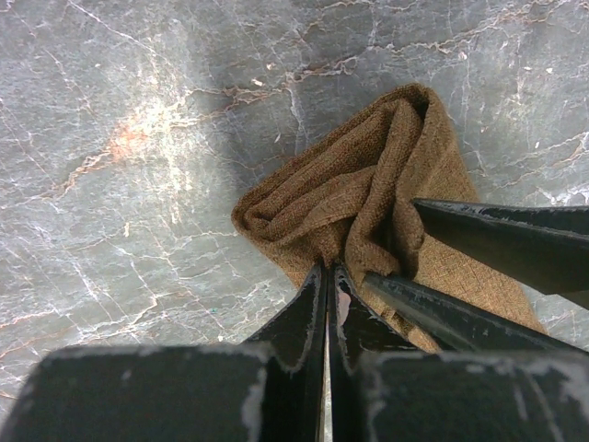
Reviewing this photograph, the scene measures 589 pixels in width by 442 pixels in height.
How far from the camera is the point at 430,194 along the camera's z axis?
14.9 centimetres

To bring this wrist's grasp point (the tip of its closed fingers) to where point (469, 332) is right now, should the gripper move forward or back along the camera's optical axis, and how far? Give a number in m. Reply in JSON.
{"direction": "back", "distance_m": 0.052}

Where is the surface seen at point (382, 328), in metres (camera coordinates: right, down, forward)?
(0.019, 0.023, 0.085)

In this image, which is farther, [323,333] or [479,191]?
[479,191]

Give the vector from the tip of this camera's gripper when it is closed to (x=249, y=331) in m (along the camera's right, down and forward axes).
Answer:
(-0.035, 0.037, 0.055)

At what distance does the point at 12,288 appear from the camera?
0.569 feet

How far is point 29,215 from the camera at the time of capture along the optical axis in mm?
159

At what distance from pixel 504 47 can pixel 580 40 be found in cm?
3.4

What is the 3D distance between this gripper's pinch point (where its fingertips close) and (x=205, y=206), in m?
0.057

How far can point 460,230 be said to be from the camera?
4.76 inches

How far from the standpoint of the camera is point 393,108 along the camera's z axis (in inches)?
5.85

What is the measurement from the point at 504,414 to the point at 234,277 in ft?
0.533

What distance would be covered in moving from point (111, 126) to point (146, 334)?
10.0 centimetres

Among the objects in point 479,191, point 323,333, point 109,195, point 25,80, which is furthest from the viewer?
point 479,191

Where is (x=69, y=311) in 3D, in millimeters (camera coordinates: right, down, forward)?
(-98, 40, 183)

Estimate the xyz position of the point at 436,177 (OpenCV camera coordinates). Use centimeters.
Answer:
(5.5, -1.7, 14.8)

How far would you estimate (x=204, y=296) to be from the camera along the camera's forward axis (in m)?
0.188

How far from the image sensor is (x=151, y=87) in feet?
0.464

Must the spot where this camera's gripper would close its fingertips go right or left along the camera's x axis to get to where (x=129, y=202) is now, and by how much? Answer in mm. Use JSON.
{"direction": "left", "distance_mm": 76}

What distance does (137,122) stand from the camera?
147 mm

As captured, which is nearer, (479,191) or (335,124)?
(335,124)

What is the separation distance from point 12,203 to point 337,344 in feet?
0.460

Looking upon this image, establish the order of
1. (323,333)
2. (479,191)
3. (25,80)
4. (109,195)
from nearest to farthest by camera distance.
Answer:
1. (323,333)
2. (25,80)
3. (109,195)
4. (479,191)

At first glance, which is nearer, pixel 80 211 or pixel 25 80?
pixel 25 80

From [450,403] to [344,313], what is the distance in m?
0.065

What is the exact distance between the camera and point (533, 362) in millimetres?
31

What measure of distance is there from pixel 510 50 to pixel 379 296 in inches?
4.35
